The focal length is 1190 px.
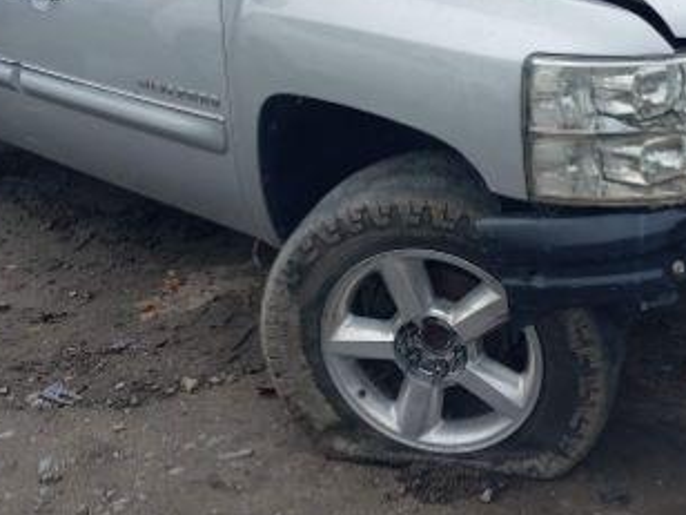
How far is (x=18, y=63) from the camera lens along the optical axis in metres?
4.24

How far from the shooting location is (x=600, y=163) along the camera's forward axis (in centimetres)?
248

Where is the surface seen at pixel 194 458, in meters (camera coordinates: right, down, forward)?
(-0.41, 0.56, 3.43)

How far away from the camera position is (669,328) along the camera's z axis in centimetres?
382

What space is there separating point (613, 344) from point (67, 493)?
5.04 ft

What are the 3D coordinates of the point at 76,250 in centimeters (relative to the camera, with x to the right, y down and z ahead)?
(-110, -3, 505)

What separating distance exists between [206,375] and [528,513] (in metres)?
1.27

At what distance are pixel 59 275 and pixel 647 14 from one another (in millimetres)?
3024

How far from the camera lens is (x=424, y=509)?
310 centimetres

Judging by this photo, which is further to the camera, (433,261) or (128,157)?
(128,157)

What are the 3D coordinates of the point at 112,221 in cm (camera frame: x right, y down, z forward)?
(-101, -16, 531)

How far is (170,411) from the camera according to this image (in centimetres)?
370

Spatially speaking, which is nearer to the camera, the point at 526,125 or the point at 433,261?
the point at 526,125

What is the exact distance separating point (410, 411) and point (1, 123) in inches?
92.2

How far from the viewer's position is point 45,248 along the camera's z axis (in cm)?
513

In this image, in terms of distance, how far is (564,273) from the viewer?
8.36 feet

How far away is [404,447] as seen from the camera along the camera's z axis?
3209mm

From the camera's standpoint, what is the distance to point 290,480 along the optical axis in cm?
328

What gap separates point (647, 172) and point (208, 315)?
2.15 meters

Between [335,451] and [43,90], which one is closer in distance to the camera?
[335,451]

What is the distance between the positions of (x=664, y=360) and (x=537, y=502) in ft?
2.76

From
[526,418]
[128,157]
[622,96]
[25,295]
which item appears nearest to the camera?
[622,96]

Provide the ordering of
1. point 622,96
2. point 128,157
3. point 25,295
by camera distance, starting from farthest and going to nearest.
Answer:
point 25,295 > point 128,157 > point 622,96
